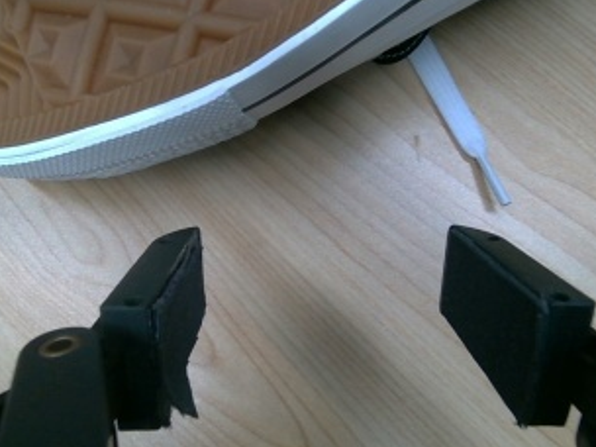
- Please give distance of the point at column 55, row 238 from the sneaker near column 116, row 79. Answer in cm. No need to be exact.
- Close to 7 centimetres.
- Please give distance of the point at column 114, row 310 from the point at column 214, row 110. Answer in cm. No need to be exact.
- Close to 5 centimetres.
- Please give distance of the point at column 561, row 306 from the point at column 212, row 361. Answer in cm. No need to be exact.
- Close to 10 centimetres.
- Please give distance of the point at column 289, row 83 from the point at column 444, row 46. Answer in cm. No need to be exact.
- Close to 9 centimetres.
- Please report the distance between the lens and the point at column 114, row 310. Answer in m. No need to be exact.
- Roughly 0.07 metres.
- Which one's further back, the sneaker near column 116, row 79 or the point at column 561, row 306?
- The more distant is the sneaker near column 116, row 79.
